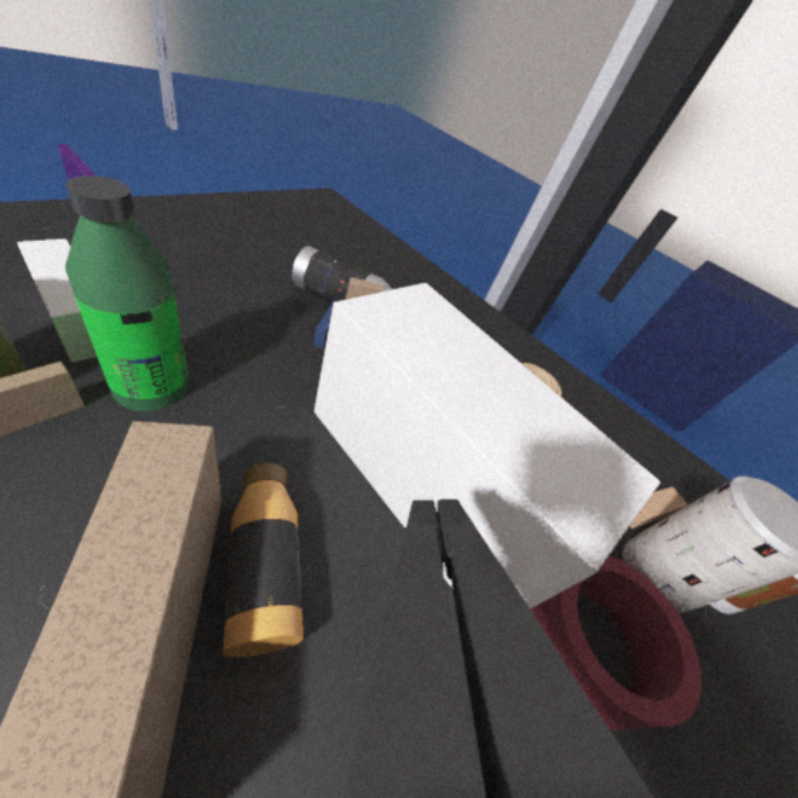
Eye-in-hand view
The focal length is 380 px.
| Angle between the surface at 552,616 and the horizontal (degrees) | 90° |
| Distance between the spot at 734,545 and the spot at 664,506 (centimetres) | 11.9 cm |
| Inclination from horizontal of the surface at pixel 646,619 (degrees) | 90° |
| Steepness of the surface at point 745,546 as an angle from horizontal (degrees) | 90° |
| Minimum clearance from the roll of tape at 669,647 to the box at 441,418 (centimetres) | 0.6 cm |
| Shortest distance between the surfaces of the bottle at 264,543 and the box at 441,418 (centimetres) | 6.3 cm |
